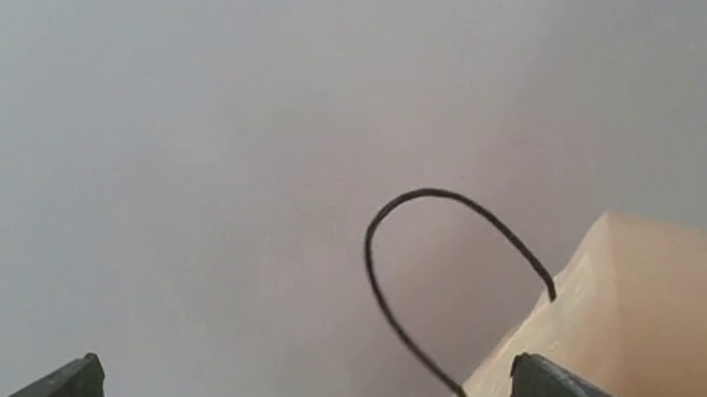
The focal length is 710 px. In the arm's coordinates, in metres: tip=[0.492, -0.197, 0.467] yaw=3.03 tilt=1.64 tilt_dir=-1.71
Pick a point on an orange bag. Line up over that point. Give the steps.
Orange bag: pixel (693, 325)
Spot straight below the gripper: below the picture
Gap right in the picture ≈ 0.133 m
Gap up in the picture ≈ 0.172 m
Picture right, in the arm's axes = (cos(yaw), sin(yaw)) = (cos(3.03), sin(3.03)) = (-0.994, 0.111)
Picture up, in the arm's axes = (-sin(yaw), cos(yaw)) = (-0.111, -0.994)
Move = gap right × picture right + gap up × picture up = 0.133 × (-0.994, 0.111) + 0.172 × (-0.111, -0.994) = (-0.151, -0.156) m
Goal = tip + move = (0.492, -0.197) + (-0.151, -0.156) = (0.341, -0.353) m
Length of the move = √((-0.151)² + (-0.156)²) = 0.217 m
Lined up before moving (within 0.02 m)? 0.217 ≥ 0.02, so no
